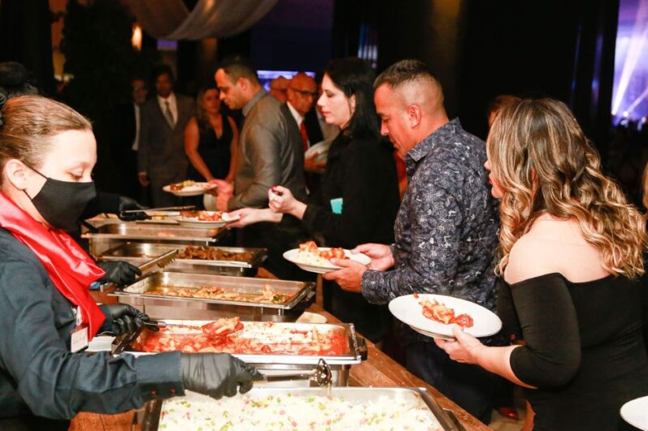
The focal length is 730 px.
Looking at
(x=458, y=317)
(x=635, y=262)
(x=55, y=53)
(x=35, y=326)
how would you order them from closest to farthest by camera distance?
(x=35, y=326) < (x=635, y=262) < (x=458, y=317) < (x=55, y=53)

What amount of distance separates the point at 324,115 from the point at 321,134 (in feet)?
9.62

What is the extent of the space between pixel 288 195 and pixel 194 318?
86 cm

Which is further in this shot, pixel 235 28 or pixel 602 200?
pixel 235 28

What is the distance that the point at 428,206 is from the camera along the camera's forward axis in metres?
2.03

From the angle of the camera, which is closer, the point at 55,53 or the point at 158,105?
the point at 158,105

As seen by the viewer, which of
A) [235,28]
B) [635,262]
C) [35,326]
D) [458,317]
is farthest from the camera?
[235,28]

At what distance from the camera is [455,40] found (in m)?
3.75

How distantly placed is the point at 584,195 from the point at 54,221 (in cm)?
108

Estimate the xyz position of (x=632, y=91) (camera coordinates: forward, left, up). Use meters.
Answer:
(5.66, -2.37, 0.96)

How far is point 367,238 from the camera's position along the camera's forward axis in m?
2.71

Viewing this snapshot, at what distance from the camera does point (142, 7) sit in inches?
353

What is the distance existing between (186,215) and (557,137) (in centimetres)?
247

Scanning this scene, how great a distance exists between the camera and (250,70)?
12.8 feet

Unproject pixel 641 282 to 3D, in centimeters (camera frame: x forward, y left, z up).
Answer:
(164, -71, -15)

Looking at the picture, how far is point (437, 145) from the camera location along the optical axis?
2.15 meters

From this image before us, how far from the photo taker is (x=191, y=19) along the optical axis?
25.3 feet

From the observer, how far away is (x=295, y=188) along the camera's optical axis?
368 cm

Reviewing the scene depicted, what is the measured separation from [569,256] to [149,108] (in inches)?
207

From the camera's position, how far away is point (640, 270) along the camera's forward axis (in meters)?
1.55

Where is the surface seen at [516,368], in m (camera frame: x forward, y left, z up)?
(1.54, -0.40, -0.32)

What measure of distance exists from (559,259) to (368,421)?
1.69 feet

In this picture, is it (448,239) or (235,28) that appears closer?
(448,239)
